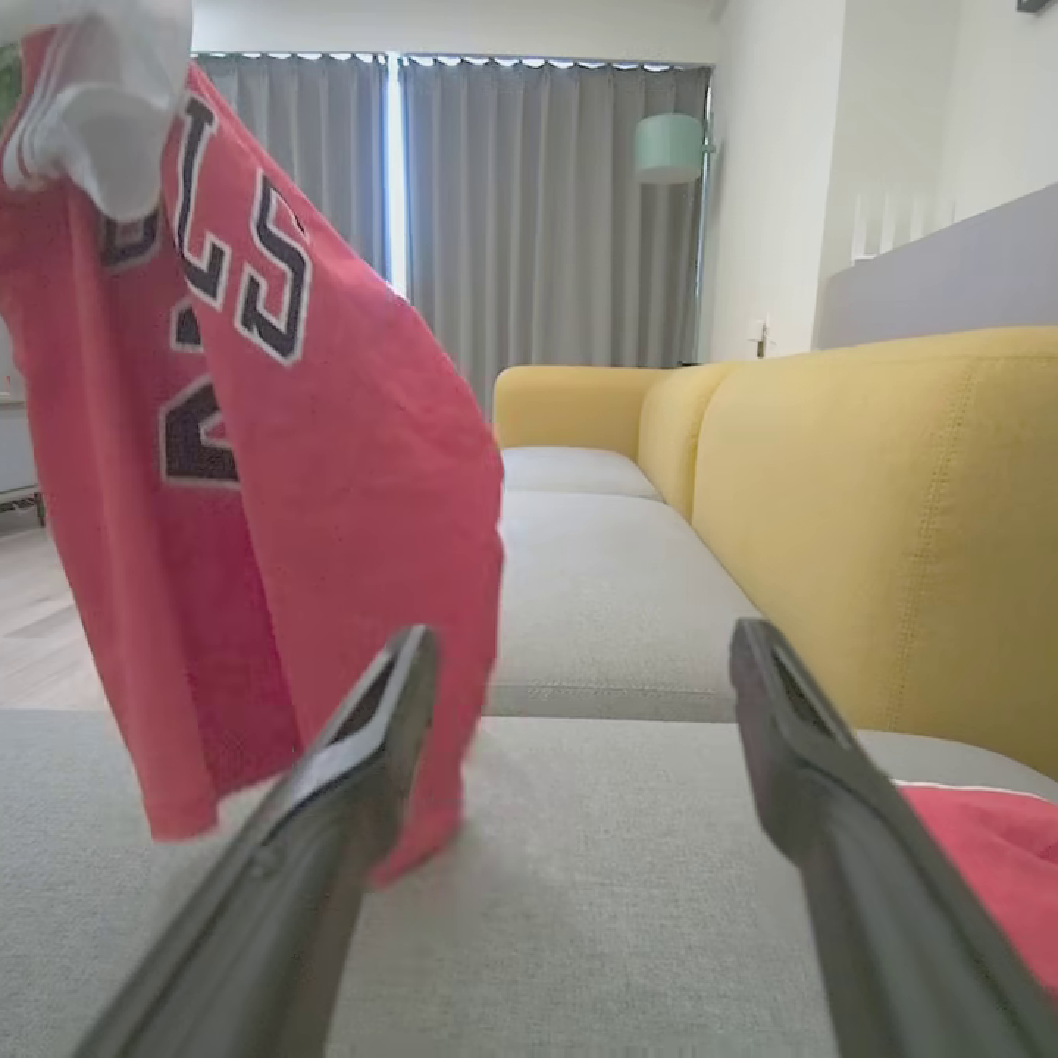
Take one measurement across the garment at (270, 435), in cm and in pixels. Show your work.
Physical size ≈ 17.5 cm
Opposite edges: (49, 508), (456, 375)
Size in pixels = sqrt((456 - 49)^2 + (508 - 375)^2) = 428 px
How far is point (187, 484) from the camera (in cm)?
29.6
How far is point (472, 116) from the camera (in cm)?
341.6
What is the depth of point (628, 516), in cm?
142.3
